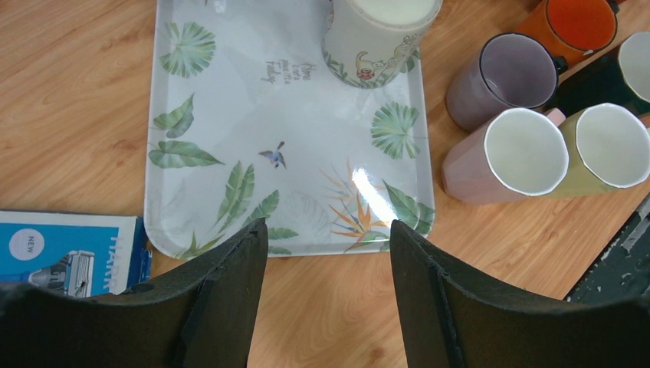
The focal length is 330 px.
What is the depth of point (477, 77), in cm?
34.3
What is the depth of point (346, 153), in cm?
38.3
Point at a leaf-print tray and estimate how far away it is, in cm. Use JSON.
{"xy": [294, 149], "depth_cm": 37.5}
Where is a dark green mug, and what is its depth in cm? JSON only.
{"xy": [612, 80], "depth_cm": 33.7}
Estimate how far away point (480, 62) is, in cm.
33.7
